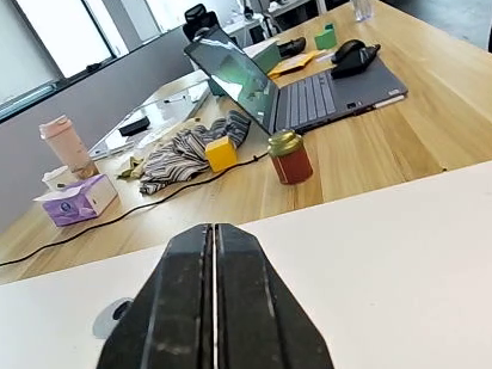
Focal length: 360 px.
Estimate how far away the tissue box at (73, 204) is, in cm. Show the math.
Real span: about 15.4 cm
Edge pixels: (48, 214), (114, 188)
Span in pixels = sqrt((114 - 48)^2 + (214 - 188)^2) = 71 px
Depth = focal length * real span / span in pixels = 360 * 15.4 / 71 = 78.1 cm
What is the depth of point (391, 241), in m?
0.346
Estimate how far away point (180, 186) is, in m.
0.720
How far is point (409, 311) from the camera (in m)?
0.278
